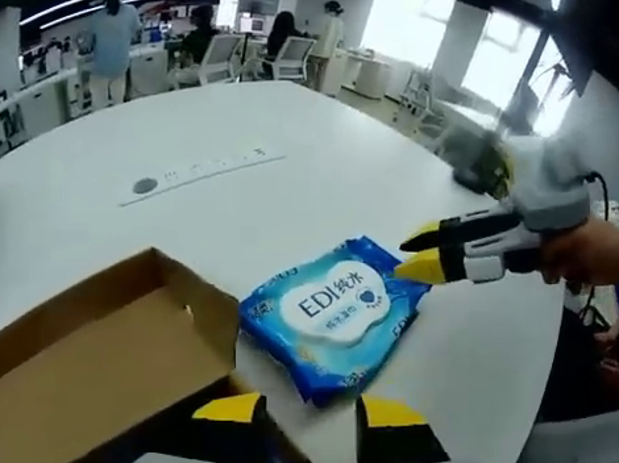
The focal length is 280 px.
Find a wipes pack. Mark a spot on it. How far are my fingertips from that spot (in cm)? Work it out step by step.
Where the fingertips would meet: pixel (306, 375), depth ~ 12.4 cm
Wipes pack: pixel (331, 311), depth ~ 23.4 cm
Forward = object depth - fingertip depth = 23.4 - 12.4 = 11.0 cm
Right of the fingertips ~ 1.9 cm
Down from the fingertips ~ -1.4 cm
Total distance = sqrt(forward**2 + right**2 + down**2) = sqrt(11.0**2 + 1.9**2 + (-1.4)**2) = 11.3 cm
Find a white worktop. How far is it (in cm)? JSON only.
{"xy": [141, 229], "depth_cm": 30.0}
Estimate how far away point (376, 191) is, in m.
0.46
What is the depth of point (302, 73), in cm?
235.5
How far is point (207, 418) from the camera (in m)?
0.08
